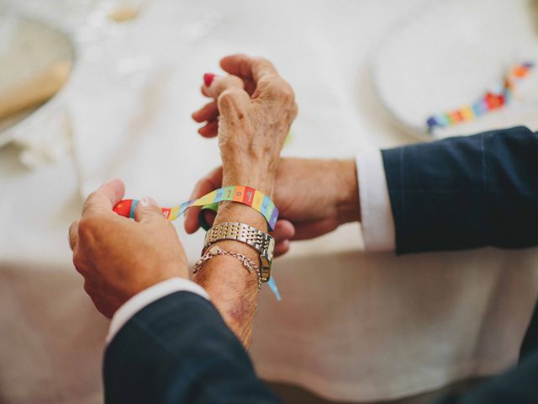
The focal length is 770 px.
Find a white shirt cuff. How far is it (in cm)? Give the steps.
Location: (149, 300)
Endpoints: (110, 321), (191, 280)
Size in the image = sqrt((191 - 110)**2 + (321 - 280)**2) = 91 px
Real size ~ 7.1 cm
Distance = focal length * real size / size in the image = 770 * 7.1 / 91 = 60.1 cm
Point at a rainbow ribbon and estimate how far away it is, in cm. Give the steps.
Location: (212, 204)
Endpoints: (121, 200), (277, 217)
Size in the image = sqrt((277 - 121)**2 + (217 - 200)**2) = 157 px
Real size ~ 15.1 cm
Distance = focal length * real size / size in the image = 770 * 15.1 / 157 = 74.1 cm
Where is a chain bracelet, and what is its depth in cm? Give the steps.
Location: (235, 255)
Endpoints: (200, 257), (259, 268)
Size in the image = sqrt((259 - 200)**2 + (268 - 257)**2) = 60 px
Real size ~ 5.5 cm
Distance = focal length * real size / size in the image = 770 * 5.5 / 60 = 70.6 cm
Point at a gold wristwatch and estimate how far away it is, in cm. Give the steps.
Location: (246, 238)
Endpoints: (213, 226), (272, 255)
Size in the image = sqrt((272 - 213)**2 + (255 - 226)**2) = 66 px
Real size ~ 6.2 cm
Distance = focal length * real size / size in the image = 770 * 6.2 / 66 = 72.3 cm
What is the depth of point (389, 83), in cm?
88.1
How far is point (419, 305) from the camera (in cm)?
80.6
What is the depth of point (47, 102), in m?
0.824
